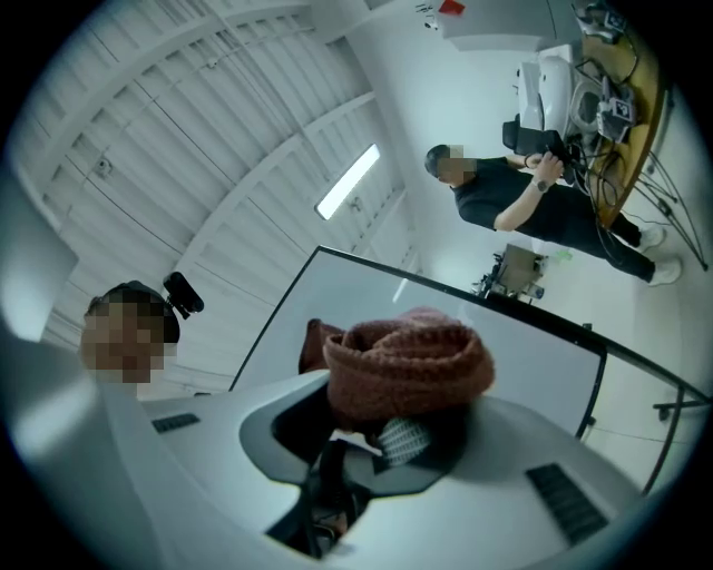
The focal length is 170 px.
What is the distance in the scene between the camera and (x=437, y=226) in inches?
126.49

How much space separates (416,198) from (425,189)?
31.2cm

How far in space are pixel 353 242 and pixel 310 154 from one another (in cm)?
137.6

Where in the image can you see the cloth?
(407, 362)

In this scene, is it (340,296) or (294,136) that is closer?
(340,296)

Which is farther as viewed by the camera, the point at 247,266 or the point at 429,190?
the point at 429,190

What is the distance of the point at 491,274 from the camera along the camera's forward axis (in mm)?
2886

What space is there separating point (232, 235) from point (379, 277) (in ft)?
4.843

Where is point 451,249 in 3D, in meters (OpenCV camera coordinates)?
(2.279, -0.732, 3.520)

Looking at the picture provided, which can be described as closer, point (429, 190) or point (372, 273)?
point (372, 273)

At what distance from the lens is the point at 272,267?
5.600 ft

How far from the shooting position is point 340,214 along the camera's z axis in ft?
7.163

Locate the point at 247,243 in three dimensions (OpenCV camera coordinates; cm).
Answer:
(-99.6, -36.4, 142.5)

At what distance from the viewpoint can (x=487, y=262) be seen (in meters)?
3.062

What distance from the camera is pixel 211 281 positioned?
1.258 meters

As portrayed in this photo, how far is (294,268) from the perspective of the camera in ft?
6.327

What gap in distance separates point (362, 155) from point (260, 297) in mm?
1949

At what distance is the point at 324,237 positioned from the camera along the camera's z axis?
2.120 meters
